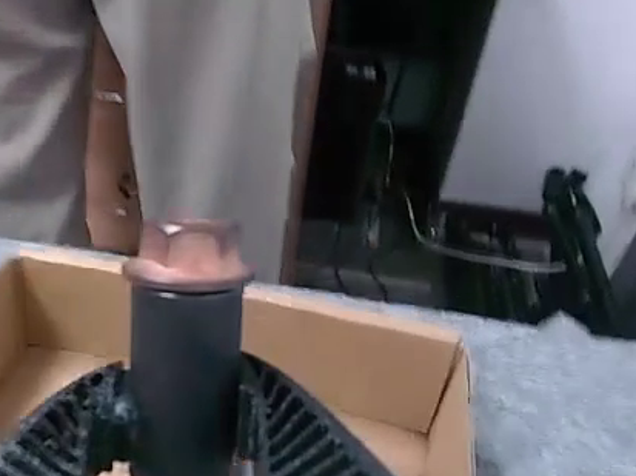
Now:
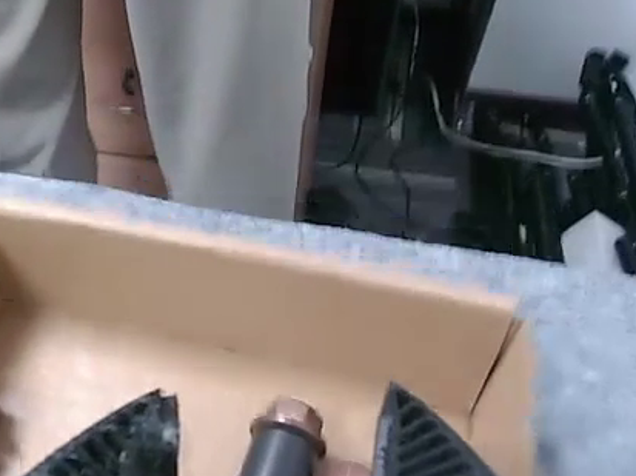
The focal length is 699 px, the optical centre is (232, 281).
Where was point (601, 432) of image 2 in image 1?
[539, 454]
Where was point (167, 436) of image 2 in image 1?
moved
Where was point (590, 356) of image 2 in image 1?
[529, 394]
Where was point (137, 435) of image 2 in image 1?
on the gripper
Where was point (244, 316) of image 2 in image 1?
hidden
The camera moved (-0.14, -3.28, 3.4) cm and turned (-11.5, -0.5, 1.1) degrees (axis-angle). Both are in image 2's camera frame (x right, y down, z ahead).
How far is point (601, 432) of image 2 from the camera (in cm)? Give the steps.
In image 1: (539, 454)
Lens distortion: small
Without the rotation = (539, 454) rotated by (11.5, 0.5, -1.1) degrees = (540, 305)
Disparity in y = 305 - 432 = -127 px
Pixels from centre = 305 - 281 = 24 px
Depth = (focal length × move down - pixels from centre × move ahead) / disparity = (699 × (-3.28) - 24 × 3.4) / (-127) = (-2292.72 - 81.6) / (-127) = -2374.32 / (-127) = 18.7 cm
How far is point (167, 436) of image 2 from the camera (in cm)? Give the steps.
In image 1: it moved, so can't triangulate
Depth ≈ 12.1 cm
